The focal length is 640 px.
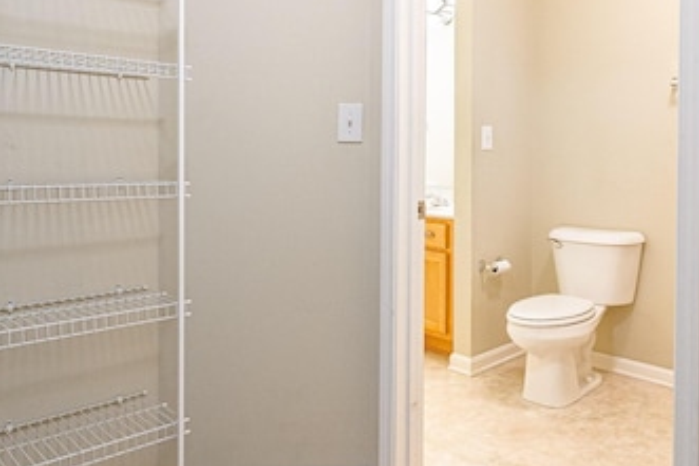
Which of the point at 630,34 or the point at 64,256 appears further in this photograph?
the point at 630,34

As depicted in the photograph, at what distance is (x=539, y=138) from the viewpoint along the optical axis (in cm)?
343

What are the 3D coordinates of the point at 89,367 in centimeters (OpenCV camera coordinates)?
(-75, 38, 208)

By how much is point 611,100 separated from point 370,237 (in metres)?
1.73

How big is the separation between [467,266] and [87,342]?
1797 millimetres

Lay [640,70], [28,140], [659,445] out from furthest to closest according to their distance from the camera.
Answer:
[640,70] > [659,445] > [28,140]

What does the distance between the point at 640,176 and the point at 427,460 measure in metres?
1.69

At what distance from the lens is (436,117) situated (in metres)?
4.06

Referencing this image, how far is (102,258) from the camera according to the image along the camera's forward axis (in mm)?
2051

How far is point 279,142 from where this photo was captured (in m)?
2.08

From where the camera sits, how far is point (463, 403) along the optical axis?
2958 mm

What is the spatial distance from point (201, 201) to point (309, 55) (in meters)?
0.57

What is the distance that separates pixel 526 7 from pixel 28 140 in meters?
2.55

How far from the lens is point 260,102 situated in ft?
6.78

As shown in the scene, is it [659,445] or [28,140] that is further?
[659,445]

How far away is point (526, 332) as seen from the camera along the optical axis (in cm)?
274

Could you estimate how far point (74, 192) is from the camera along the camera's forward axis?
6.47ft

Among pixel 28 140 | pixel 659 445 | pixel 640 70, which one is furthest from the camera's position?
pixel 640 70

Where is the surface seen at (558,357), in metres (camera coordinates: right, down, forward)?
(0.95, 0.56, 2.83)

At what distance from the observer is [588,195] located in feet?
10.6

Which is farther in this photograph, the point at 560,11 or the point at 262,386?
the point at 560,11

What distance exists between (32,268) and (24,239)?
86mm

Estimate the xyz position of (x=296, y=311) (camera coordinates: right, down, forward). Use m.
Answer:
(-0.16, 0.24, 2.16)
